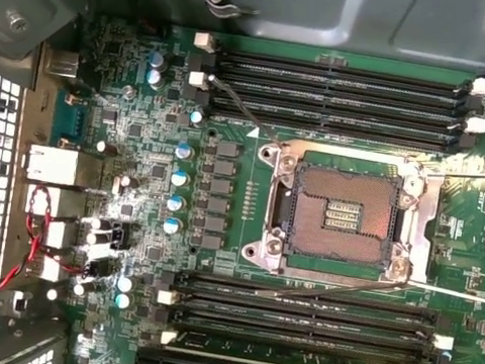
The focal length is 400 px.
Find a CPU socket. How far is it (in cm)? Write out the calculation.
Position in the image: (336, 212)
Edges: (266, 203), (424, 228)
Size in the image = sqrt((424 - 266)^2 + (228 - 203)^2) = 160 px
Actual size: about 8.6 cm
Depth = focal length * actual size / size in the image = 400 * 8.6 / 160 = 21.5 cm
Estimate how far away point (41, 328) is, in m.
0.21
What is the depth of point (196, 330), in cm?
22.2
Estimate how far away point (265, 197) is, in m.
0.22
